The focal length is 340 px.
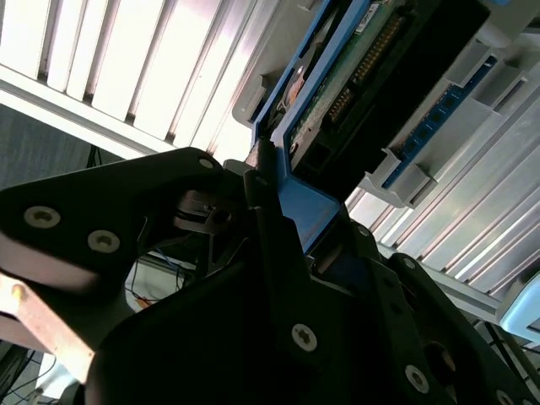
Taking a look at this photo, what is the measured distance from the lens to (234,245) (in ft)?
0.339

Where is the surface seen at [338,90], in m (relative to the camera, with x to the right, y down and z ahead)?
(0.025, -0.039, 0.120)

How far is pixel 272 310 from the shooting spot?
69mm

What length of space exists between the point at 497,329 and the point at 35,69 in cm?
181.7

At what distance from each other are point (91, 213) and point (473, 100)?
0.325 meters

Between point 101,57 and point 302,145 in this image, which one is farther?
point 101,57

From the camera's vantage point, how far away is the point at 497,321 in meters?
0.410

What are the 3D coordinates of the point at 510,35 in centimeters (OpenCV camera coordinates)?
(10.8, -7.4, 14.8)

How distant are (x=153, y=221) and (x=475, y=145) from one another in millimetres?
331

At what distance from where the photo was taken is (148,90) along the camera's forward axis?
11.78 inches

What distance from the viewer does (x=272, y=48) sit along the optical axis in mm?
275

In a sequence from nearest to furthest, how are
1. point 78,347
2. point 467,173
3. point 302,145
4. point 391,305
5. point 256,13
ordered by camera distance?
1. point 78,347
2. point 391,305
3. point 302,145
4. point 256,13
5. point 467,173

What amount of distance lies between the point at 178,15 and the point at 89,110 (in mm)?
121

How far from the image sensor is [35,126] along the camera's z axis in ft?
3.774

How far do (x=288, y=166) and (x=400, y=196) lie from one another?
0.764 ft

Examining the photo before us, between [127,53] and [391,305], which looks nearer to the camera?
[391,305]

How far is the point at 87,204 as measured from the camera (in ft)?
0.256

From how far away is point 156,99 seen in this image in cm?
30.3

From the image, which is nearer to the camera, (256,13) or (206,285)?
(206,285)

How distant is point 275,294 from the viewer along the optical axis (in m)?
0.073

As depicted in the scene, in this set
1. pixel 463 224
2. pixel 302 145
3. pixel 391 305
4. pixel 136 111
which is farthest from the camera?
pixel 463 224

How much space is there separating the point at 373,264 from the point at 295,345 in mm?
47

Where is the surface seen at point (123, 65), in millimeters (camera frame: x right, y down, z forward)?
(-126, -116, 288)
